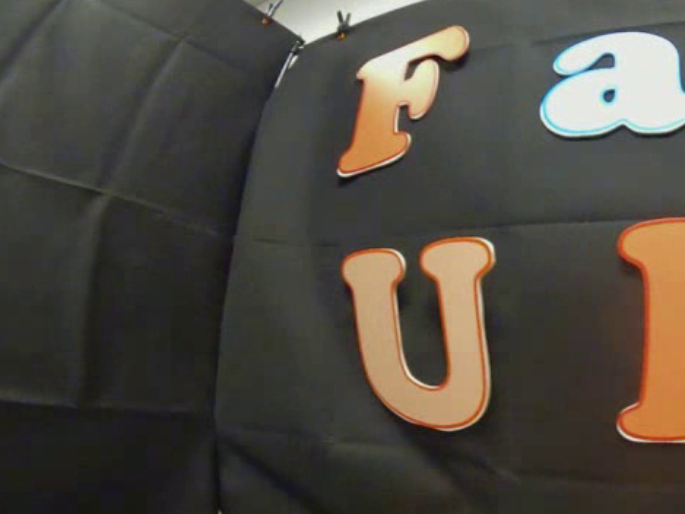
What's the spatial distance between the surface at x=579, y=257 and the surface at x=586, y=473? About 35.1 centimeters
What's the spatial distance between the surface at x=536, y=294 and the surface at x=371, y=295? About 29.5 centimeters
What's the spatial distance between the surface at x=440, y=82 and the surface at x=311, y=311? About 55.1 centimeters
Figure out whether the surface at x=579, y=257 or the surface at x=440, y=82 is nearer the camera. The surface at x=579, y=257
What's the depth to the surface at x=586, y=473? About 50.7 centimeters
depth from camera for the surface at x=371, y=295 About 80.5 centimeters
